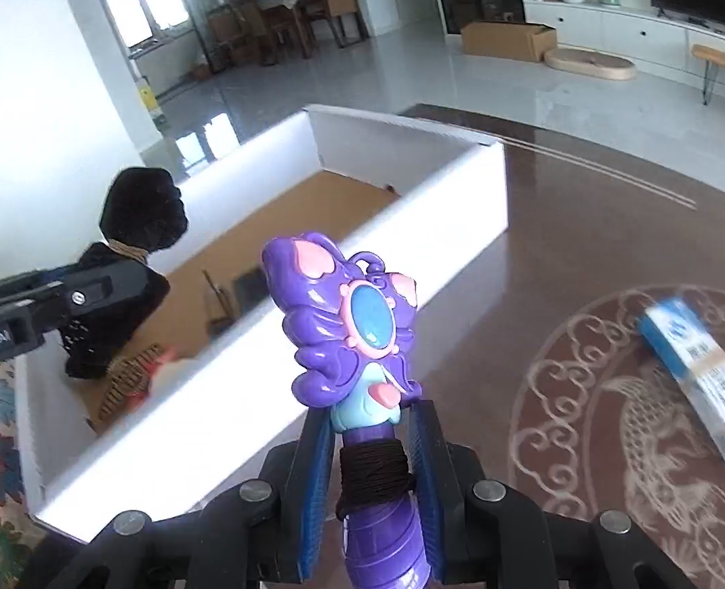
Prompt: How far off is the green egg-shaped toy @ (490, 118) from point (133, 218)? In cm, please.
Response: Not in view

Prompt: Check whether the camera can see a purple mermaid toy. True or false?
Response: True

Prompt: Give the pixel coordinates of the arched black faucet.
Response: Not visible

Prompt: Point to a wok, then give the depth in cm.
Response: Wok not found

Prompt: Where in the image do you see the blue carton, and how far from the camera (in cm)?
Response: (707, 375), 21.6 cm

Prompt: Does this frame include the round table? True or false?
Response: True

